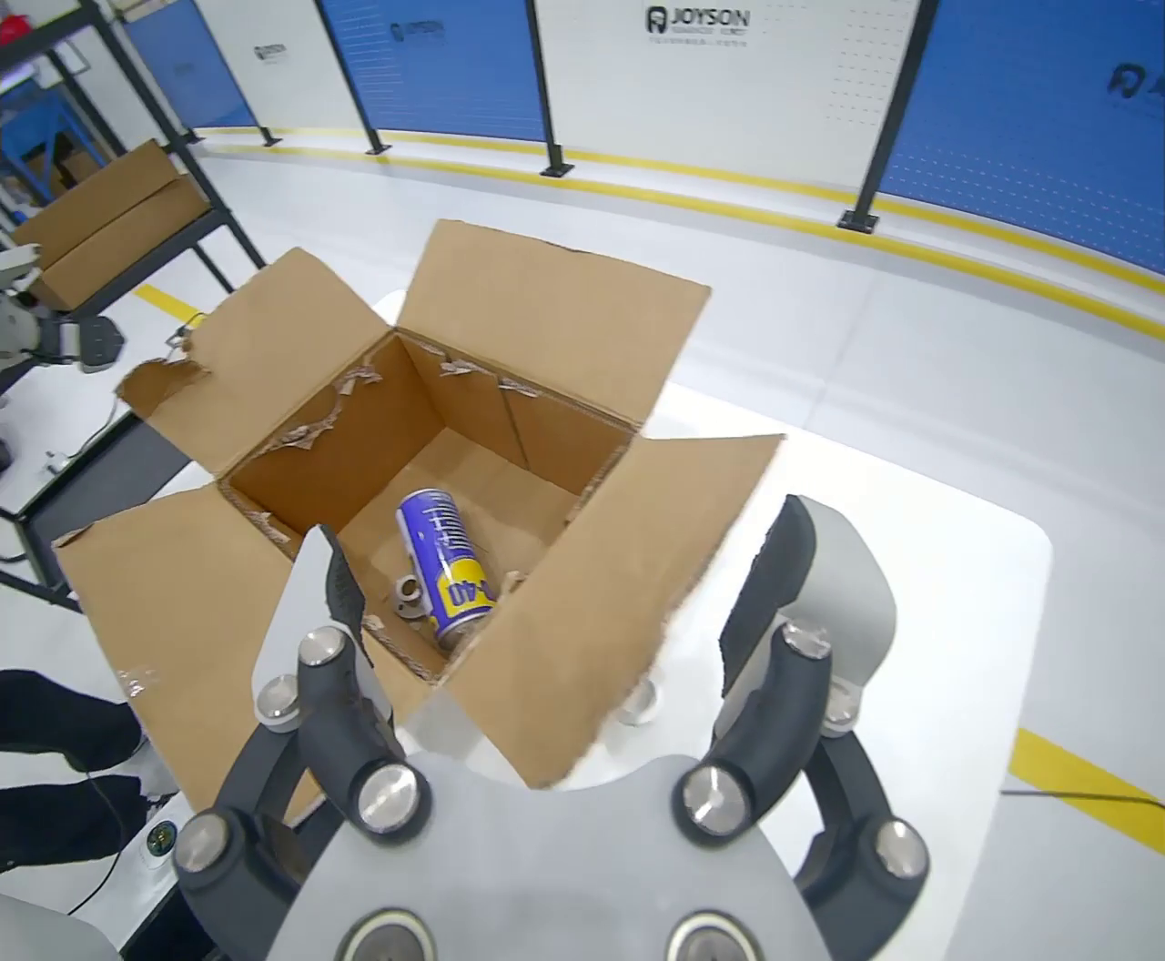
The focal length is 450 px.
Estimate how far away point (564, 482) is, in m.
0.509
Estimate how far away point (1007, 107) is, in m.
1.245
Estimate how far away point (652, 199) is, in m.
2.026
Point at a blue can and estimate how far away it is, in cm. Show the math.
Location: (450, 575)
Opposite edges: (417, 576), (474, 553)
Span in the image = sqrt((474 - 417)^2 + (576 - 553)^2) = 61 px
Real span ≈ 5.7 cm
Depth = focal length * real span / span in the image = 450 * 5.7 / 61 = 42.0 cm
